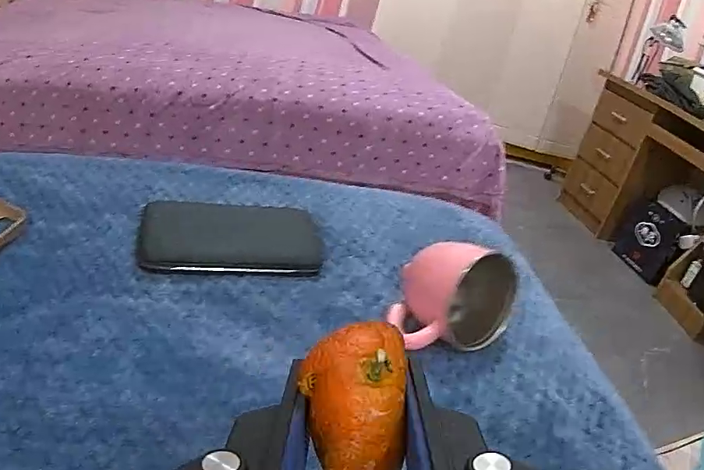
Q1. To centre the black phone in the photo, should the black phone be slid right or left, as seen from the camera?
A1. right

Q2. Suppose the black phone and a cup placed at the exact middle of the image trade positions. Which way does the black phone travel, right or left?
A2. right

